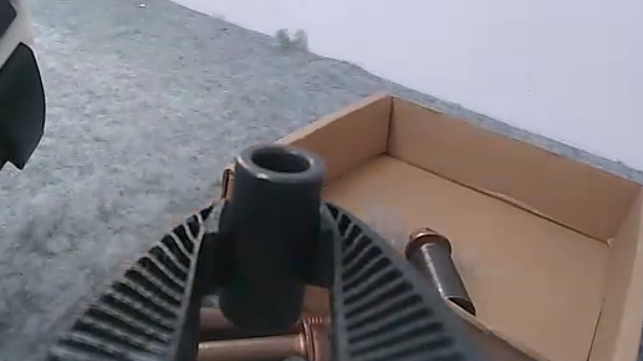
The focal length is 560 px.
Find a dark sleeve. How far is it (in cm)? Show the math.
Location: (270, 189)
Opposite edges: (252, 330), (282, 146)
Span in pixels = √((282 − 252)² + (330 − 146)²) = 186 px
Actual span ≈ 3.8 cm
Distance = focal length × actual span ÷ span in pixels = 560 × 3.8 ÷ 186 = 11.4 cm
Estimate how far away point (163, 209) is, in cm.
27.4
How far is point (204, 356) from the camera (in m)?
0.193
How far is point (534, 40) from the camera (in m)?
0.420
